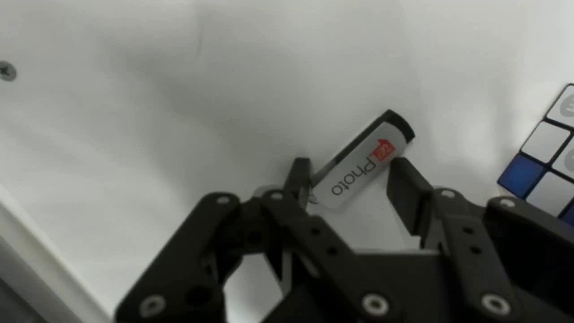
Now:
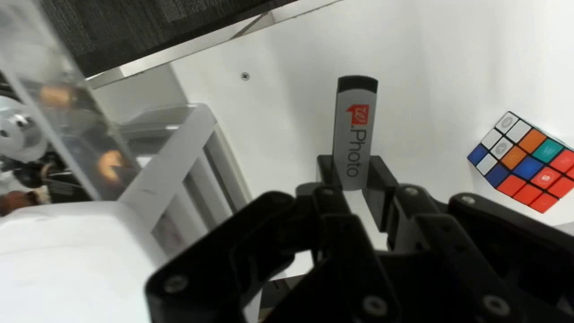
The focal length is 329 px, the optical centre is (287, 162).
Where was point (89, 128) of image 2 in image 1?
out of view
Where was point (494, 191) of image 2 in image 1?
hidden
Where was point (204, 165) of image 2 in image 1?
out of view
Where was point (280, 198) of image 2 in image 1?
on the gripper
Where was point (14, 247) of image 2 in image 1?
out of view
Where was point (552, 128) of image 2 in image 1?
out of view
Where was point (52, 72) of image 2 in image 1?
out of view
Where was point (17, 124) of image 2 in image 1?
out of view
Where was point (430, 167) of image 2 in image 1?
hidden
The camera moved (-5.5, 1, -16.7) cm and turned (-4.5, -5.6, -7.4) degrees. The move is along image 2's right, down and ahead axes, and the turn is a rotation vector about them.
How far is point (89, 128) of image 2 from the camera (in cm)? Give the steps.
Match in image 1: out of view, so can't triangulate
Estimated depth ≈ 19.0 cm
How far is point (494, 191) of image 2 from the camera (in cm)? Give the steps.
Match in image 1: hidden, so can't triangulate
Estimated depth ≈ 34.8 cm
